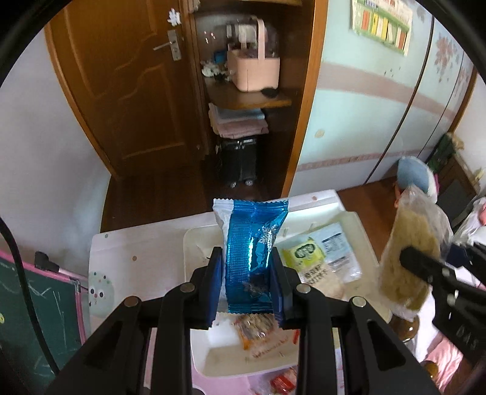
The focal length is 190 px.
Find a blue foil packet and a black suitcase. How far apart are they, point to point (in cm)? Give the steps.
Blue foil packet: at (250, 225), depth: about 10.5 cm
Black suitcase: at (237, 166), depth: about 111.7 cm
Gap in the image plane: about 24.9 cm
Depth gap = 111.7 - 10.5 = 101.2 cm
Straight-line distance = sqrt(gap in the image plane^2 + depth gap^2) = sqrt(24.9^2 + 101.2^2) = 104.2 cm
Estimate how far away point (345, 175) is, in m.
1.110
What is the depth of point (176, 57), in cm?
73.0
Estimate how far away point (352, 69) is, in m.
0.469
